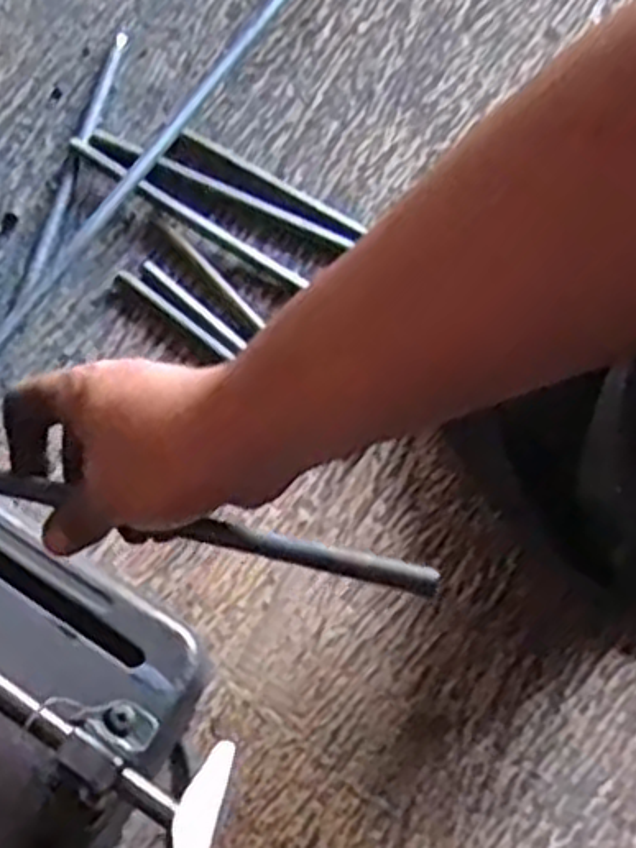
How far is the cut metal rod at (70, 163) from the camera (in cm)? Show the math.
Opposite edges: (121, 29), (22, 303)
True size ≈ 22.9 cm
Size in the image = √((121 - 22)² + (303 - 29)²) = 291 px
Focal length ≈ 1040 px
Depth = focal length × true size / size in the image = 1040 × 22.9 / 291 = 81.8 cm
